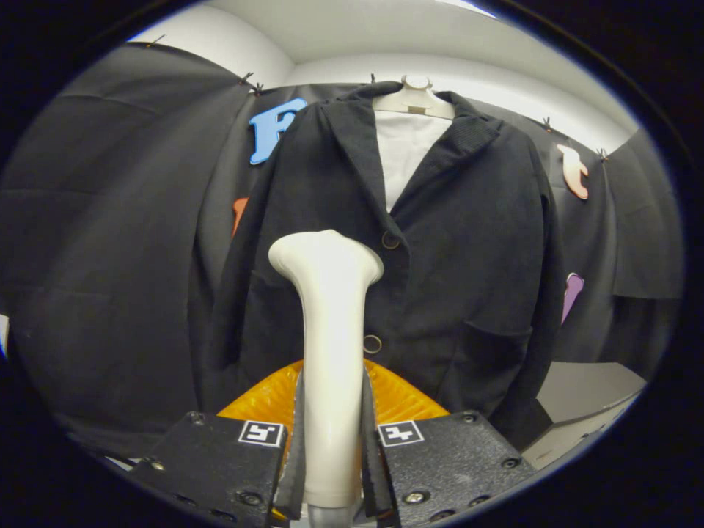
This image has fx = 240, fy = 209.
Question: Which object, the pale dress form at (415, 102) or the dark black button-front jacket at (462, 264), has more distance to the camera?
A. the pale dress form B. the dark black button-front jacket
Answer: A

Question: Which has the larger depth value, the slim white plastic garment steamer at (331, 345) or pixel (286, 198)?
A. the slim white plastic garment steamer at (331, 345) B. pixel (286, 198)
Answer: B

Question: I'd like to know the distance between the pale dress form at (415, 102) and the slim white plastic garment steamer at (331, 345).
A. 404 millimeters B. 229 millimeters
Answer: A

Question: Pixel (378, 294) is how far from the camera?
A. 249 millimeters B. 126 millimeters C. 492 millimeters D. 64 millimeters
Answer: A

